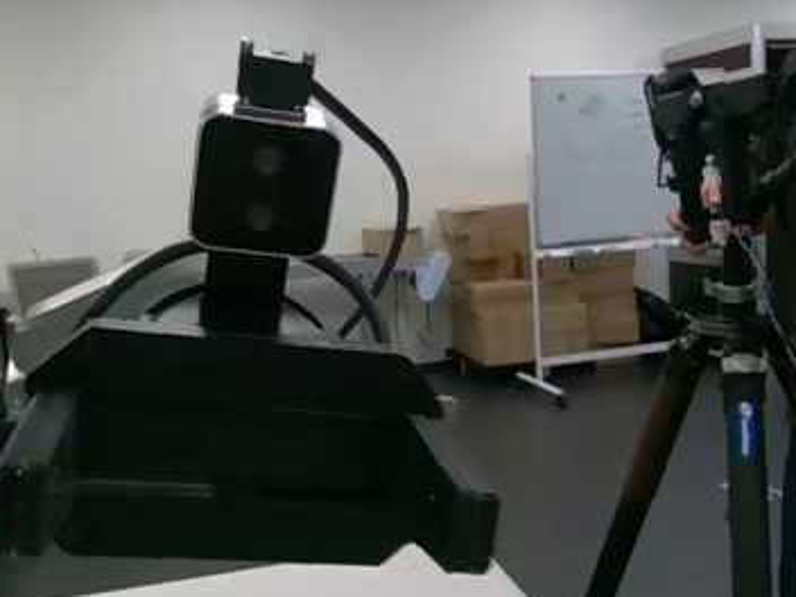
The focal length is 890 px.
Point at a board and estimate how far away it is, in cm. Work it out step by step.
Pixel: (595, 157)
Endpoints: (596, 72), (605, 239)
Apparent size = √((605 - 596)² + (239 - 72)²) = 167 px
True size ≈ 89.4 cm
Distance from the camera = focal length × true size / apparent size = 890 × 89.4 / 167 = 476.4 cm
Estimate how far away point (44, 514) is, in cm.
17.9
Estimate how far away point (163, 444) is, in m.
0.241
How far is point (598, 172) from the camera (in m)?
4.805
